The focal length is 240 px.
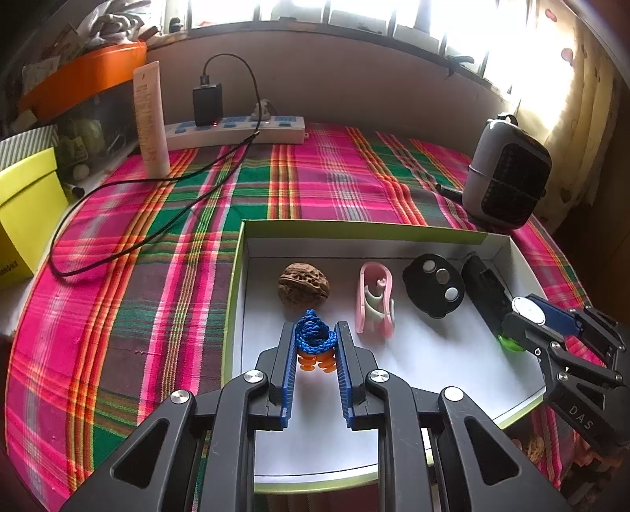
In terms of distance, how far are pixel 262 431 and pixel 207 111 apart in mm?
398

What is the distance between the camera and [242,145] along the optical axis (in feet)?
0.93

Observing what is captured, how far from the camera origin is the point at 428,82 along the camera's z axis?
0.39 meters

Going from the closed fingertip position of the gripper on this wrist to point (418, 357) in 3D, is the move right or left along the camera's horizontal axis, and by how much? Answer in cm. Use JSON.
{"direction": "right", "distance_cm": 6.6}

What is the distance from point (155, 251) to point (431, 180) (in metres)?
0.35

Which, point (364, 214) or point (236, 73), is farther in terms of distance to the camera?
point (236, 73)

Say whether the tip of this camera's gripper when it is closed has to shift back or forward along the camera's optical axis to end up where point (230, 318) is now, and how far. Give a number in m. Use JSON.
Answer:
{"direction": "back", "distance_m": 0.021}

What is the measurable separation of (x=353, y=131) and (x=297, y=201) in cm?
27.4

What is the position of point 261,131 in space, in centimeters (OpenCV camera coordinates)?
(-7.7, -19.5, 30.3)

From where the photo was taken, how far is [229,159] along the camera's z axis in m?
0.28

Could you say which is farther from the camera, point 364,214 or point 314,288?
point 364,214

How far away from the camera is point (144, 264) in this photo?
6.27 inches

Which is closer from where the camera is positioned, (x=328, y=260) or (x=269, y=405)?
(x=269, y=405)

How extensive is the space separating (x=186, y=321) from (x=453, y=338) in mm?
181

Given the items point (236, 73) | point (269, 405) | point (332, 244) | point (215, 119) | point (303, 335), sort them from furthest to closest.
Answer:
point (236, 73) → point (215, 119) → point (332, 244) → point (303, 335) → point (269, 405)

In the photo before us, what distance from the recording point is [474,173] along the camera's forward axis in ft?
0.73

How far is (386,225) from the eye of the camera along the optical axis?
0.537 ft

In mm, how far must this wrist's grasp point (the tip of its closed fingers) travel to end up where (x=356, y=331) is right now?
27

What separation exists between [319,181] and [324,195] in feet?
0.08

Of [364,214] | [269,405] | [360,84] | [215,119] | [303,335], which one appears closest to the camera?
[269,405]

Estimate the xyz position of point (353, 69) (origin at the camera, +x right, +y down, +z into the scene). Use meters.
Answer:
(0.079, -0.404, 0.369)

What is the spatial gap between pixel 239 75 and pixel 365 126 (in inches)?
11.44

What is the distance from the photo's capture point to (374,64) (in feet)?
1.19

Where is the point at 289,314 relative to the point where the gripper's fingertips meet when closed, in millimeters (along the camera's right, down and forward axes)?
(-16, -6, 18)

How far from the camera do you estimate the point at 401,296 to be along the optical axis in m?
0.17

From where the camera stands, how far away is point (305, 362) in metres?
0.11

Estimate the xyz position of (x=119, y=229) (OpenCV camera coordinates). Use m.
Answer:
(-0.191, -0.037, 0.179)
